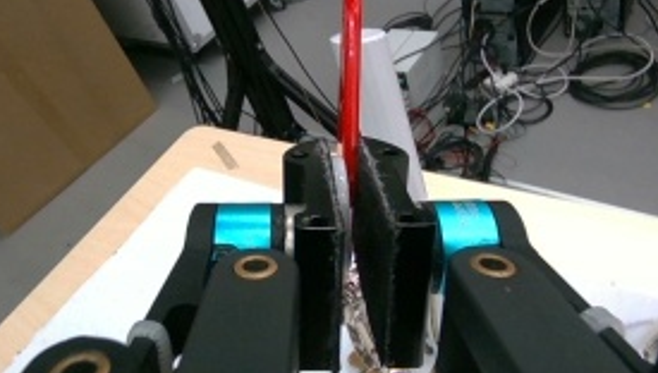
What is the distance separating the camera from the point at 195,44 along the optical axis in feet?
6.54

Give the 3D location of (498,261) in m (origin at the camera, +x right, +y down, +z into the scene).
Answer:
(0.023, 0.010, 0.074)

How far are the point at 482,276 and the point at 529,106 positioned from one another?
1.48 meters

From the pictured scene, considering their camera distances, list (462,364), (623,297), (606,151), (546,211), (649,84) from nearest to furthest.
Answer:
(462,364) → (623,297) → (546,211) → (606,151) → (649,84)

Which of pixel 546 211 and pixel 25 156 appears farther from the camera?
pixel 25 156

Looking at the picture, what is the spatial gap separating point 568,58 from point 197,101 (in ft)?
3.34

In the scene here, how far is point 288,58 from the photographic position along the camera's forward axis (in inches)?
78.21

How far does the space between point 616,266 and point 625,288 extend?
0.03 m

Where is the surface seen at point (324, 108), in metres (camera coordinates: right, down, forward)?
(-0.015, -0.216, 1.434)

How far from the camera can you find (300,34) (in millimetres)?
2075

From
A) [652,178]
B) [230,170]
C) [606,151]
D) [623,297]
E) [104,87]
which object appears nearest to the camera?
[623,297]

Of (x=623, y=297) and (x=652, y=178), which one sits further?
(x=652, y=178)

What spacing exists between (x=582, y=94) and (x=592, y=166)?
25.6cm

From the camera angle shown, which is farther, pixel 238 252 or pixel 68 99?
pixel 68 99

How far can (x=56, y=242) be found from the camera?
5.200ft

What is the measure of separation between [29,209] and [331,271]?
1.91 m

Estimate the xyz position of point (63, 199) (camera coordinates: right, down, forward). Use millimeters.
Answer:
(-921, 46, 1736)

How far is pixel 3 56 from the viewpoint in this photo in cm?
150.7

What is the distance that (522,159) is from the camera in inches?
51.92

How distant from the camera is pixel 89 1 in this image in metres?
1.69

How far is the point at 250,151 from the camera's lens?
611 mm

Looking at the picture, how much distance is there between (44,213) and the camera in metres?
1.71

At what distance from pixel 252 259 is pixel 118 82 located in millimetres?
1973
